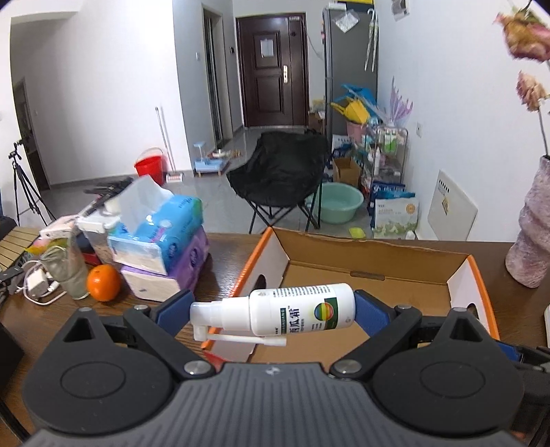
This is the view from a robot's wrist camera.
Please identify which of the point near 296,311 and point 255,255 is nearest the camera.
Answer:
The point near 296,311.
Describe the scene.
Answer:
A white bottle lying on its side is held between dark, rounded gripper parts above a table. Behind it are an open cardboard box, tissue boxes and a small orange object on the table. Further back, the room has a black folding chair, a dark door and assorted household items.
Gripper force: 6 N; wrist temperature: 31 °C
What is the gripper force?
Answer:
The gripper force is 6 N.
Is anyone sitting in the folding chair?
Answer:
No, the folding chair is empty.
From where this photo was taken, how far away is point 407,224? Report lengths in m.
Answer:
Roughly 1.543 m.
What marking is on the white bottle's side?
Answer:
It has a small printed label with dark markings and some colour.
